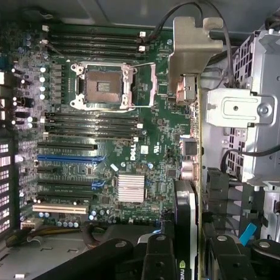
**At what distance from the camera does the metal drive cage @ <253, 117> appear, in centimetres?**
30.4 centimetres

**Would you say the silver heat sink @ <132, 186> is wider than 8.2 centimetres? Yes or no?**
no

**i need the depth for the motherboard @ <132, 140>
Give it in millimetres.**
351 millimetres

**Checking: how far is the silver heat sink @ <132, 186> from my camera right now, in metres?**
0.384 metres

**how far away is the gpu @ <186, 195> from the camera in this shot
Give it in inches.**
5.5 inches

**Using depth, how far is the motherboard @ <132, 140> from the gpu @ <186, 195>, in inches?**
8.9 inches

